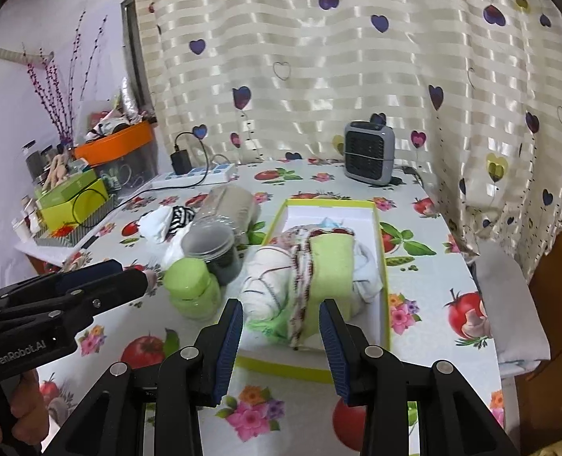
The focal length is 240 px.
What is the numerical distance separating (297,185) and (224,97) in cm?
33.8

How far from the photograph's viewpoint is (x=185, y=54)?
53.1cm

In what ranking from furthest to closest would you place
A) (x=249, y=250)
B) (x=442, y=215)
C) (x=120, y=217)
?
(x=442, y=215) > (x=120, y=217) > (x=249, y=250)

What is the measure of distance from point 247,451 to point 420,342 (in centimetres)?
19.5

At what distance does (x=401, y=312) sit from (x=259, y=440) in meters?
0.196

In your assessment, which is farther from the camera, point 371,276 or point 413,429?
point 371,276

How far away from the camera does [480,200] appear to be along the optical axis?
0.484m

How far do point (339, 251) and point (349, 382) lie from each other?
0.149 meters

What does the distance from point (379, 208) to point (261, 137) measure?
39.5 cm

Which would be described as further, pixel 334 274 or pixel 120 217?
pixel 120 217

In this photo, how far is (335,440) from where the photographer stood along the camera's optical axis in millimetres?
137

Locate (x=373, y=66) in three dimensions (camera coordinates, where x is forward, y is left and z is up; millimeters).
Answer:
(474, -225, 402)

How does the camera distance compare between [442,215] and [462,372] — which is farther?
[442,215]

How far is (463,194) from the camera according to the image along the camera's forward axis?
469 mm

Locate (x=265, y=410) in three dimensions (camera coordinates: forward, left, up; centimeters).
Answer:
(16.9, 1.3, -15.8)

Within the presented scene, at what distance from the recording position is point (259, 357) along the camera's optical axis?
0.215 m

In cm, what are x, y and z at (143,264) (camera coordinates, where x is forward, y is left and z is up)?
(36.5, 23.4, -5.8)

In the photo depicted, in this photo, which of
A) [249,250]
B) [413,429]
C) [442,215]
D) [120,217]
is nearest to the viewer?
[413,429]

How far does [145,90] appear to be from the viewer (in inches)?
26.39

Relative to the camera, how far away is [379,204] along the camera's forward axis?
1.433 feet

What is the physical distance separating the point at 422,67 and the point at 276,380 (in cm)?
69.8

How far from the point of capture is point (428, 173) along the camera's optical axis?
1.922 ft

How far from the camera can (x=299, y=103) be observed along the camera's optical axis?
1.884 feet
